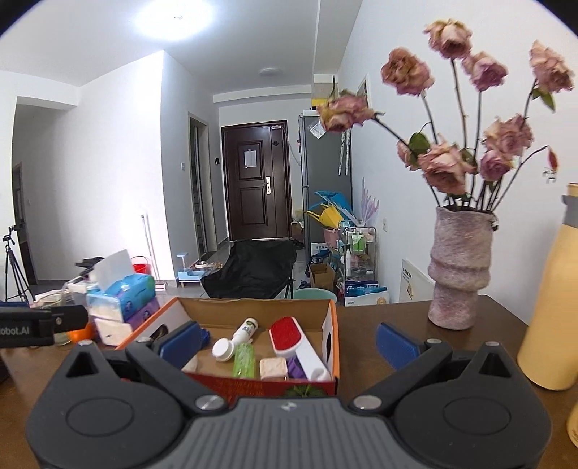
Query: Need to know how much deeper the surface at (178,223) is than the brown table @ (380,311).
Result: 234cm
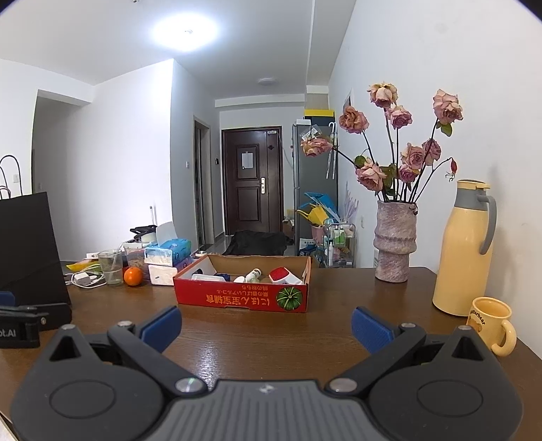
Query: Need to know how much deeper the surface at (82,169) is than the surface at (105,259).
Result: 225cm
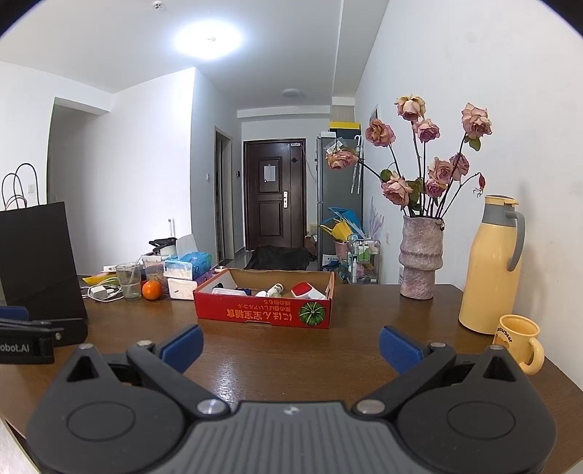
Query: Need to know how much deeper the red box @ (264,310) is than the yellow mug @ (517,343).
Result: 26cm
